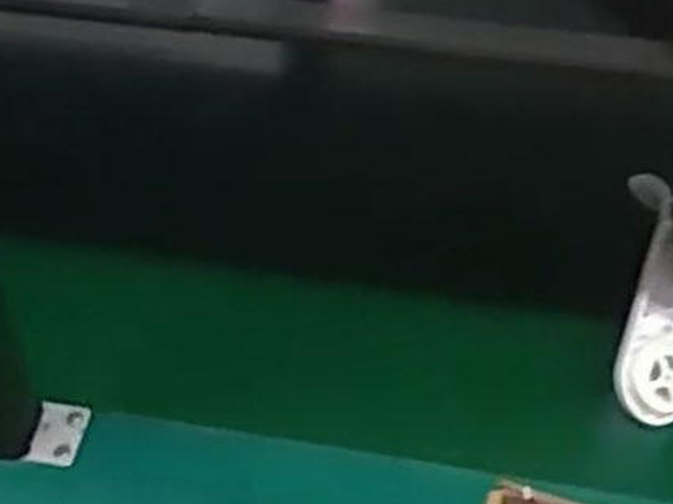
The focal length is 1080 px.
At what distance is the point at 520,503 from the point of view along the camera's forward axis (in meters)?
0.52

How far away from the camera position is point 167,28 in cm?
96.1

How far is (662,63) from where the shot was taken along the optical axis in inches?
33.99

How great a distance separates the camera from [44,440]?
0.64 meters

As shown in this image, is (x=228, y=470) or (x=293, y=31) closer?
(x=228, y=470)

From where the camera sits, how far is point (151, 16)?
0.95m

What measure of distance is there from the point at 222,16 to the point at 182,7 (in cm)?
3.8

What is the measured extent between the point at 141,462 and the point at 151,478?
0.47 inches

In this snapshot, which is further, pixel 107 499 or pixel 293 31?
pixel 293 31

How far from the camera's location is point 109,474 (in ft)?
2.05

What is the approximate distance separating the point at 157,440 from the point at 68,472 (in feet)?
0.17

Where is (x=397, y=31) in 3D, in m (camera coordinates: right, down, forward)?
(0.051, -0.185, 0.899)

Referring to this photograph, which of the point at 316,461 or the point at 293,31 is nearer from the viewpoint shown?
the point at 316,461

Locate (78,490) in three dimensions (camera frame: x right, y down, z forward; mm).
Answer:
(-146, 135, 618)

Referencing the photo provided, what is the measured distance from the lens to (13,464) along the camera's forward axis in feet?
2.06

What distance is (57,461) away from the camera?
2.063 ft

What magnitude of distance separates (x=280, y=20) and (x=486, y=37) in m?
0.18

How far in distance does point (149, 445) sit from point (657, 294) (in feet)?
1.05

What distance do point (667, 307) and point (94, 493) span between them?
14.01 inches

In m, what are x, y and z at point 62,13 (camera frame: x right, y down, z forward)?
(-0.251, -0.219, 0.986)

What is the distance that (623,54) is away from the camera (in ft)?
2.85
